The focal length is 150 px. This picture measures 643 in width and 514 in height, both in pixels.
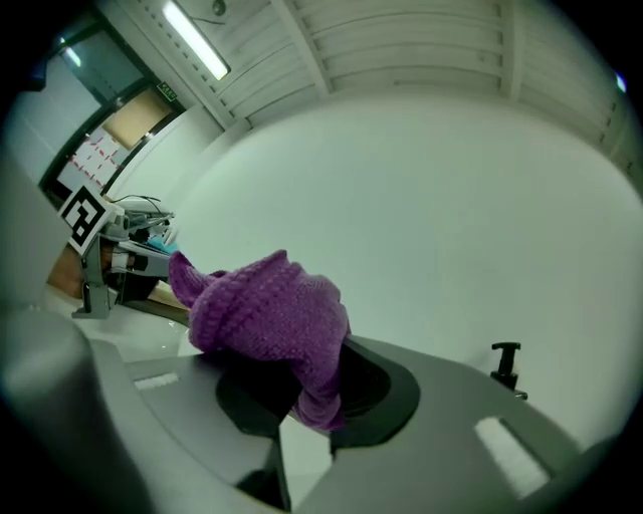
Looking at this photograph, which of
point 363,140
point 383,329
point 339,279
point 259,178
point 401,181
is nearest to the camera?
point 383,329

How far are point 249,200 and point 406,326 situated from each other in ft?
2.225

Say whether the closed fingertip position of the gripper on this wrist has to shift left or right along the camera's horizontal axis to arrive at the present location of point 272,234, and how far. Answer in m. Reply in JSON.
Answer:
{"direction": "left", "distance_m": 0.138}

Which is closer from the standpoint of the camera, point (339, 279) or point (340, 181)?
point (339, 279)

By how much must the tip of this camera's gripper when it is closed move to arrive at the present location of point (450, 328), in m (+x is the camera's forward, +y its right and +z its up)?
(0.081, 0.212, -0.065)

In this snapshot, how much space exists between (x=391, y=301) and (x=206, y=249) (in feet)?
2.291

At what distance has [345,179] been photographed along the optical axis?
430 mm

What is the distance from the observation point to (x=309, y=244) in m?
0.362

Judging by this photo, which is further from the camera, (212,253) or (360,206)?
(212,253)

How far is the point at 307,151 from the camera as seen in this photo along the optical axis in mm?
619

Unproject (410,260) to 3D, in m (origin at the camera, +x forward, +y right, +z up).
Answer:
(0.262, 0.165, -0.009)

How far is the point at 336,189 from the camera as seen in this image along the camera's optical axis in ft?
1.388

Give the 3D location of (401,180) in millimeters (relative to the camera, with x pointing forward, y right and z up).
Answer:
(356, 211, 202)

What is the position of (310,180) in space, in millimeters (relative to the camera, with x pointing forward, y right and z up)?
(490, -40, 259)

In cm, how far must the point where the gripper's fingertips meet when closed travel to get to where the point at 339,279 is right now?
19.4

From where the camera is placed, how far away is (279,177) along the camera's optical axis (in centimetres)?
58.4

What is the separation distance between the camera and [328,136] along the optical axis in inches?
25.16

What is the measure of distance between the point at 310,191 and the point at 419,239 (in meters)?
0.343

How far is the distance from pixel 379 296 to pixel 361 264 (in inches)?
2.83

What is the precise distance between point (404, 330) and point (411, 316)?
26 millimetres

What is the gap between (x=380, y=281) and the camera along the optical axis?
0.871 ft

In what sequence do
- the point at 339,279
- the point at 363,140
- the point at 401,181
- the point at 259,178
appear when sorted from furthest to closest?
the point at 259,178
the point at 363,140
the point at 401,181
the point at 339,279

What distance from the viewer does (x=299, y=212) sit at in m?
0.429

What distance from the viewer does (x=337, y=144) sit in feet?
1.849

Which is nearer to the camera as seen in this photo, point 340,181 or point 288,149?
point 340,181

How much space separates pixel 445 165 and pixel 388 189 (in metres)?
0.207

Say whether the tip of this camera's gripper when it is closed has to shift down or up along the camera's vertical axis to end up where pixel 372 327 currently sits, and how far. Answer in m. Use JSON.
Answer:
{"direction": "down", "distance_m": 0.069}
